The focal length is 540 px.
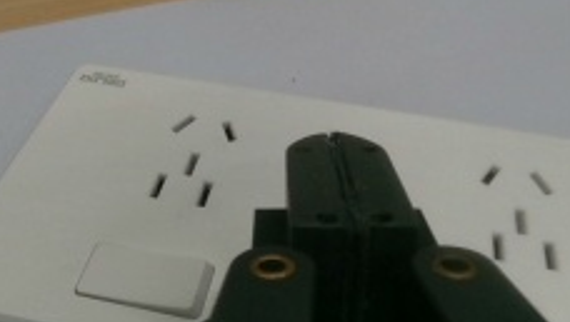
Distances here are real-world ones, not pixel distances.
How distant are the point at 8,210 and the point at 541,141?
0.486 feet

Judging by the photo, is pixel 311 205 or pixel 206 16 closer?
pixel 311 205

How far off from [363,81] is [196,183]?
0.094 metres

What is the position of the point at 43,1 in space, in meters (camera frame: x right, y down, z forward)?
(-0.123, -0.082, 0.272)

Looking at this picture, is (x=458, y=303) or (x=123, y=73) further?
(x=123, y=73)

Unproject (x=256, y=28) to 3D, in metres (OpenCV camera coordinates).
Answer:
(-0.012, -0.057, 0.230)

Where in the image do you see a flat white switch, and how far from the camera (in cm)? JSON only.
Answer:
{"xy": [143, 275], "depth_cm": 12.5}

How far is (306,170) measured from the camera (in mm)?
97

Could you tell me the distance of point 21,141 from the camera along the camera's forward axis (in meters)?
0.183

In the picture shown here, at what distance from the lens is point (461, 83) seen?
0.213 metres

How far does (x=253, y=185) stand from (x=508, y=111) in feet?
0.369

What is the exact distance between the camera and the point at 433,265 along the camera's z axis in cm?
7.4

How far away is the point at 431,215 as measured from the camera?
0.141m

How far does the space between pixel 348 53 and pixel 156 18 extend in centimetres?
8.4

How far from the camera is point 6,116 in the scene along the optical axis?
19.1cm

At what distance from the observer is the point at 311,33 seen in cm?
22.9

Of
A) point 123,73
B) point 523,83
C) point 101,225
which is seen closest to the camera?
point 101,225

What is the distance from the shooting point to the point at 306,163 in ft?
0.329
